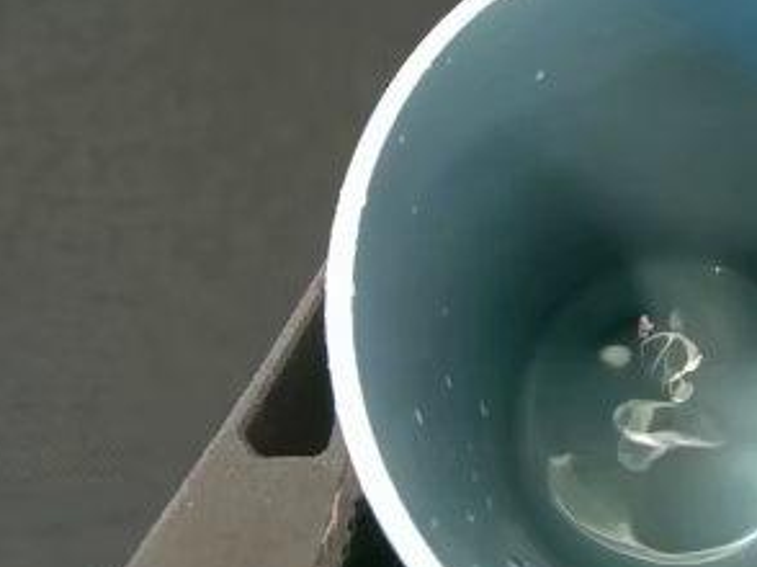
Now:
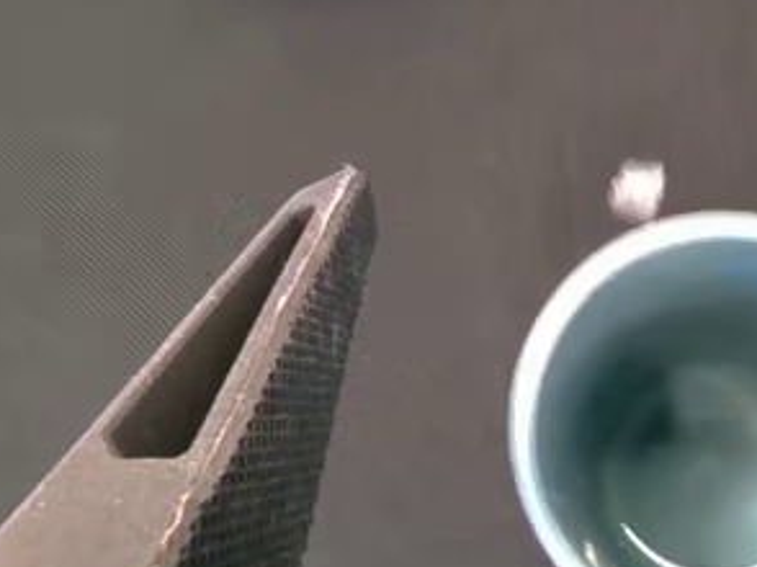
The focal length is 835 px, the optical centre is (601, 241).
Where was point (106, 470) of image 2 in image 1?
on the gripper
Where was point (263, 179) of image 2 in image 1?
[180, 106]
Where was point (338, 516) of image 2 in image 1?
hidden
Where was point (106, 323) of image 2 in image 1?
out of view
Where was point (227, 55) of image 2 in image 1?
out of view
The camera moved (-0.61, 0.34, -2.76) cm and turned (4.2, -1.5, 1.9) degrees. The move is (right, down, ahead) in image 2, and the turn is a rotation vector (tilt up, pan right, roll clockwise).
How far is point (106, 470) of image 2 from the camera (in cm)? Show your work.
Match in image 1: it moves with the camera, so can't triangulate
Estimated depth ~ 7.5 cm
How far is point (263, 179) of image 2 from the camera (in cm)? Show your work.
Match in image 1: (180, 106)
Lens distortion: small
Without the rotation = (180, 106) rotated by (-4.2, 1.5, -1.9) degrees = (207, 183)
Shift in x = 207 - 263 = -56 px
Pixels from centre = 207 - 601 = -394 px
Depth = (focal length * move right - pixels from centre * move ahead) / shift = (835 * (-0.61) - (-394) * (-2.76)) / (-56) = (-509.35 - 1087.44) / (-56) = -1596.79 / (-56) = 28.5 cm
